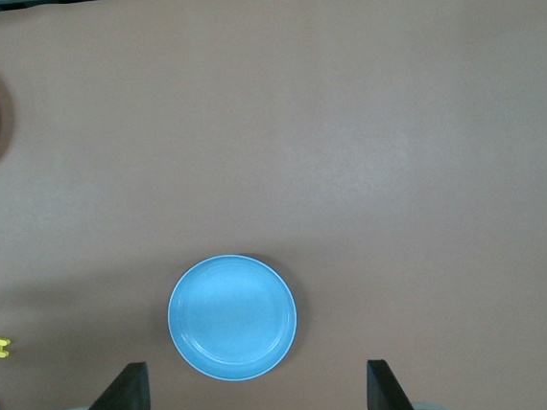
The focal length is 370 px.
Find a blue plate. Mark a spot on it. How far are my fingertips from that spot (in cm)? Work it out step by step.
Where the fingertips would meet: pixel (259, 366), depth ≈ 16.4 cm
Blue plate: pixel (230, 308), depth ≈ 58.4 cm
Ahead = object depth − fingertip depth = 58.4 − 16.4 = 42.0 cm
Right of the fingertips ≈ -7.2 cm
Down from the fingertips ≈ 6.2 cm
Total distance = √(ahead² + right² + down²) = √(42.0² + (-7.2)² + 6.2²) = 43.1 cm
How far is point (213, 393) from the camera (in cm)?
60.2
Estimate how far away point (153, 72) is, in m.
0.570
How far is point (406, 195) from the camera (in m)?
0.565
